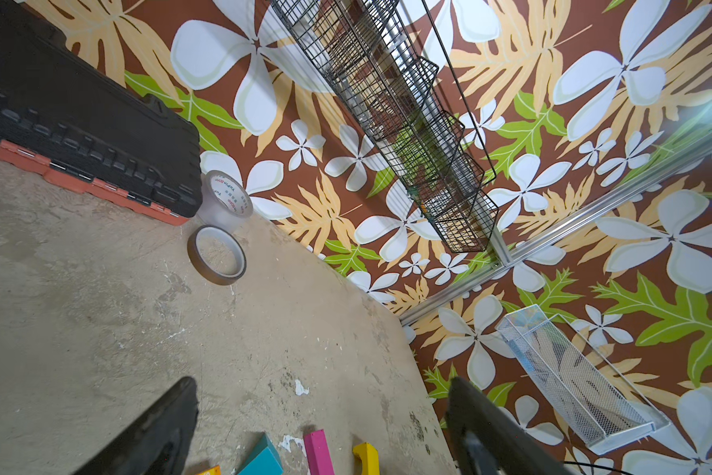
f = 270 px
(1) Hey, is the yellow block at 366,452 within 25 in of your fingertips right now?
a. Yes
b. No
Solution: a. Yes
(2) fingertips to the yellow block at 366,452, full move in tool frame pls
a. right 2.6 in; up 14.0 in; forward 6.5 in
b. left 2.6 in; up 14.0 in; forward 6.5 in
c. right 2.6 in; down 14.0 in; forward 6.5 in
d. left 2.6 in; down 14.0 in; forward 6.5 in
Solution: c. right 2.6 in; down 14.0 in; forward 6.5 in
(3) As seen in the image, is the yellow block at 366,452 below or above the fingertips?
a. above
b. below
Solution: b. below
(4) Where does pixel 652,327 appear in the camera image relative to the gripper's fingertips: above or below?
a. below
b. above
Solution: b. above
